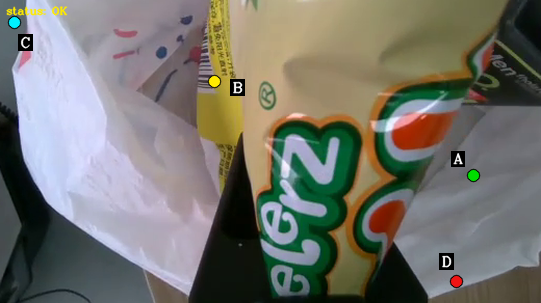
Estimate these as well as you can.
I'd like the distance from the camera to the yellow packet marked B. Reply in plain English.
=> Looks like 11.6 cm.
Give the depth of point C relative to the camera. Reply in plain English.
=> Approximately 72.5 cm.
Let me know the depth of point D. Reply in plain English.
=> It's about 16.8 cm away.
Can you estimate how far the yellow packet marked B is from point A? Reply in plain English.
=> 14.7 cm or so.
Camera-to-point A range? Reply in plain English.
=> I'd estimate 18.3 cm.
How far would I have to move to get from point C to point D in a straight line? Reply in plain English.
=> It's about 93.7 cm.
